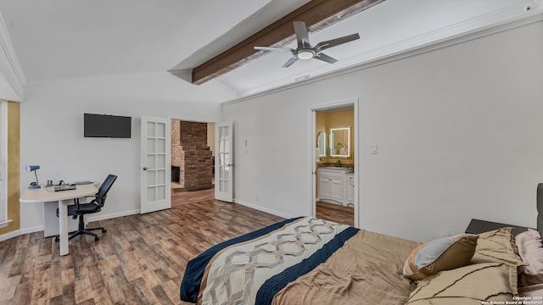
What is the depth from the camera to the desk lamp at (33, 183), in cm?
346.9
